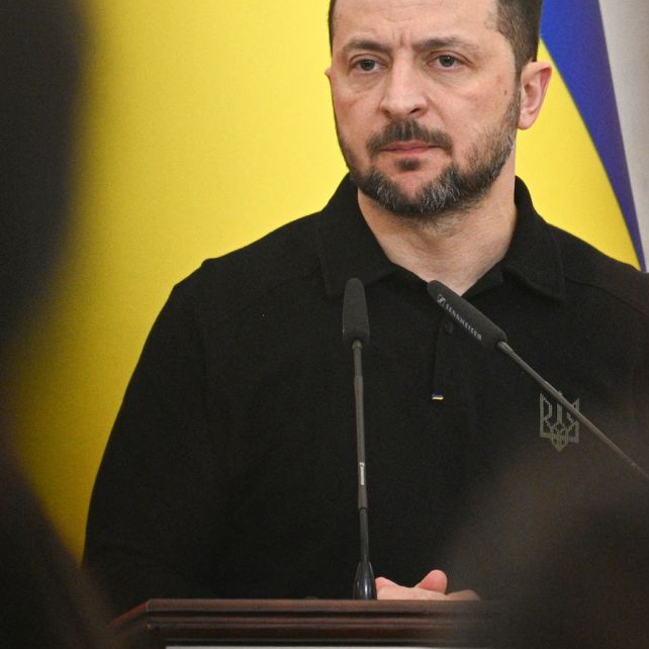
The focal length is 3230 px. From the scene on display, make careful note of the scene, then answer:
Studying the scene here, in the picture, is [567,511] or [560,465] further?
[560,465]

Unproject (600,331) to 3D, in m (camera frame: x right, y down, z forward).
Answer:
(0.46, 0.01, 5.35)

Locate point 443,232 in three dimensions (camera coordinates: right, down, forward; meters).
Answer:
(0.20, -0.16, 5.43)

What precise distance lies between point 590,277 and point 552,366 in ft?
1.03

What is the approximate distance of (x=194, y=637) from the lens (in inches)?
125

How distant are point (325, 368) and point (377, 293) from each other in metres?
0.23

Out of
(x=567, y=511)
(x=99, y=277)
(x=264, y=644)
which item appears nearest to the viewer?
(x=567, y=511)

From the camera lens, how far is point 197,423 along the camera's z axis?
516 centimetres

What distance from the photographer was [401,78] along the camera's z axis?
5.26m

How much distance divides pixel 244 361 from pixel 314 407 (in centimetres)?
19

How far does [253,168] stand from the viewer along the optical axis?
5.38 metres

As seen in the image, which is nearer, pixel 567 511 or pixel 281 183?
pixel 567 511

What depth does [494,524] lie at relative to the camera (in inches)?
195

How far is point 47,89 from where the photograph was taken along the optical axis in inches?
25.7

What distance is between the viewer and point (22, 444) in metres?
0.73

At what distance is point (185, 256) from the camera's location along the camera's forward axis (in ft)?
17.6

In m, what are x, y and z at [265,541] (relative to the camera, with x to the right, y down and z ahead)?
(-0.09, 0.34, 5.01)

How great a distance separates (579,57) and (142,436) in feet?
3.49

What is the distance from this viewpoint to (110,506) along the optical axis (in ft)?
16.4

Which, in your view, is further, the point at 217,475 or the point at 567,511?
the point at 217,475

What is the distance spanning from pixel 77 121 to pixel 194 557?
429 cm

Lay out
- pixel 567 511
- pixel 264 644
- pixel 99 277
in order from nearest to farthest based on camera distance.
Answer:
pixel 567 511 < pixel 264 644 < pixel 99 277

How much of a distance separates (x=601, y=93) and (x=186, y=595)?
138cm
